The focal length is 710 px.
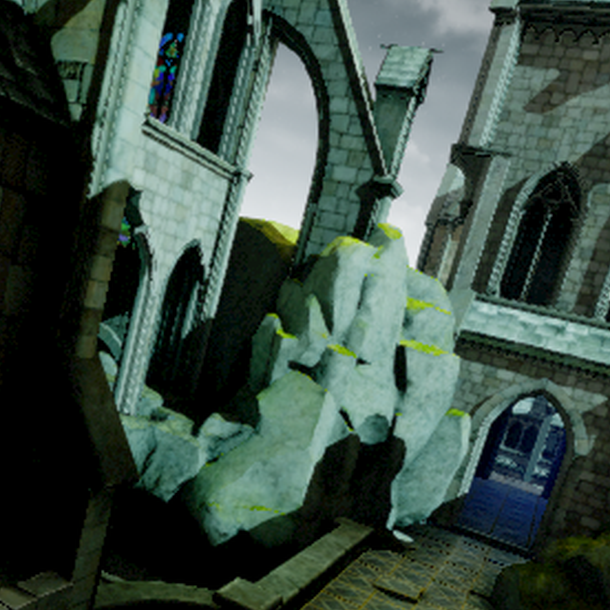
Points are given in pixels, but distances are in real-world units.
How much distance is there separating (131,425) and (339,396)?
18.5 ft

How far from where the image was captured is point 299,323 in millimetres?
18660

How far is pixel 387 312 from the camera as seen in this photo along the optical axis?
19779mm

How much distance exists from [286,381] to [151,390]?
4.92 meters

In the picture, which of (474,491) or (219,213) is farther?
(474,491)

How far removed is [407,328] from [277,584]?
9.47 metres

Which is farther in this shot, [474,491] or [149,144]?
[474,491]

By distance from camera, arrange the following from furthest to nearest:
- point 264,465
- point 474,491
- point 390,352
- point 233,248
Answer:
point 474,491 > point 233,248 > point 390,352 > point 264,465

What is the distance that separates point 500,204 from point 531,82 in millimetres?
3682

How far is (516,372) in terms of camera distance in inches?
908

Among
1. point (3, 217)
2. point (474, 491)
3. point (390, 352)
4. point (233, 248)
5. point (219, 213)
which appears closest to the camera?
point (3, 217)

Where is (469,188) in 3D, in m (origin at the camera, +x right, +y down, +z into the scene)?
(5.14, -3.51, 24.78)

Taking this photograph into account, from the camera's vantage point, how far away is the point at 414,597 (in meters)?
15.7

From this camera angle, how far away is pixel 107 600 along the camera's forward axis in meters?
10.2

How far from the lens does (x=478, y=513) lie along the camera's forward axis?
25872mm

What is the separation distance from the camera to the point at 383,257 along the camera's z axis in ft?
64.2

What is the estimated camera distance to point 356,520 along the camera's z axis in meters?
19.7

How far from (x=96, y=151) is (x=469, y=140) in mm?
17512

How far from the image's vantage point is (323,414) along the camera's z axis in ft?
58.7

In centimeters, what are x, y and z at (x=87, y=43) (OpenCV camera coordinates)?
(-278, -321, 932)

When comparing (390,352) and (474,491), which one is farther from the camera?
(474,491)

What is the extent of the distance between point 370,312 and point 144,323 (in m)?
6.01

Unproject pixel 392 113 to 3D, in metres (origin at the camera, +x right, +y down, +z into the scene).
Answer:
(2.16, -4.86, 20.45)
